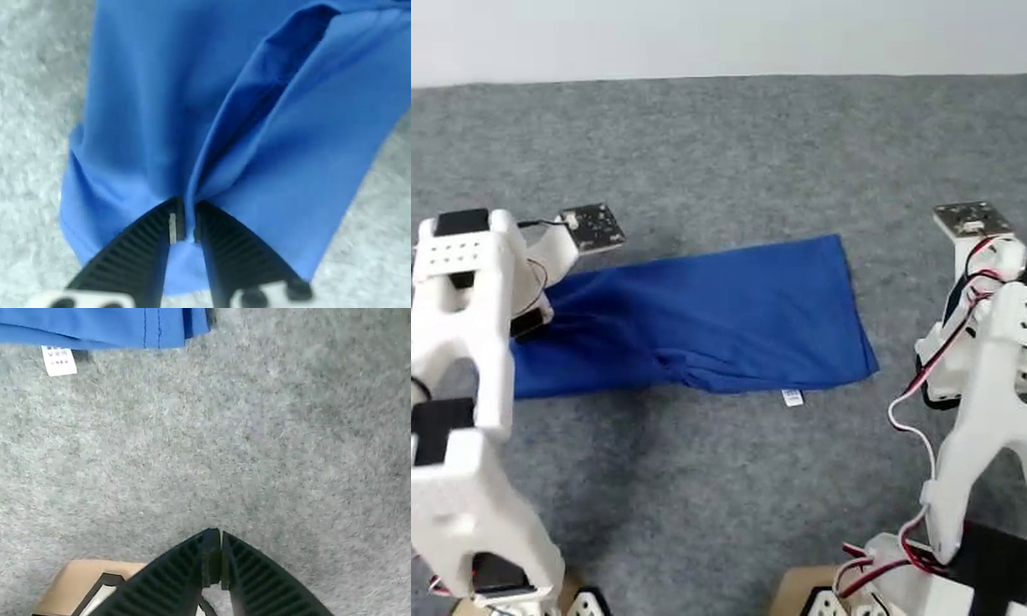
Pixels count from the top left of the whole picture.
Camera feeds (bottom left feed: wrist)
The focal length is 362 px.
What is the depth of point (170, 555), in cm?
11.4
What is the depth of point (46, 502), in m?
0.225
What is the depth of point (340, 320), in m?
0.160
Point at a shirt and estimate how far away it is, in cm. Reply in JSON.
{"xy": [100, 312], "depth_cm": 16.1}
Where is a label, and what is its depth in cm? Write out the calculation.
Position in the image: (56, 359)
Endpoints: (44, 361), (73, 358)
Size in the image = √((73 - 44)² + (361 - 358)²) = 29 px
True size ≈ 1.6 cm
Distance from the camera = focal length × true size / size in the image = 362 × 1.6 / 29 = 20.0 cm
